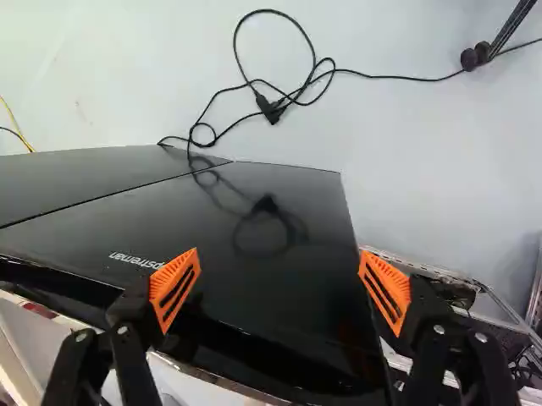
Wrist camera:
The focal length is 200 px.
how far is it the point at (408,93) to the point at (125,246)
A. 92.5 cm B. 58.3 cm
A
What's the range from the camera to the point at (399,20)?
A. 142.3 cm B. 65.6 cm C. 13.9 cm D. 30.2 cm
B
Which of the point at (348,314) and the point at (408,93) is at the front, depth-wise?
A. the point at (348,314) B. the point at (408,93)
A
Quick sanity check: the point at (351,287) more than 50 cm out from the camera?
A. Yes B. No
B
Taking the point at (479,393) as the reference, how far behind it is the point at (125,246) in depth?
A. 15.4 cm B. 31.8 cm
A
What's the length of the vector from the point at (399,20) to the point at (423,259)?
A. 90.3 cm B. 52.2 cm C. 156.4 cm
A
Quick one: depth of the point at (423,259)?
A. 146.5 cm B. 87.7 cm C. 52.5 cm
B
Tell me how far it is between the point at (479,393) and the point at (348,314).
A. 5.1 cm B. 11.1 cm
B
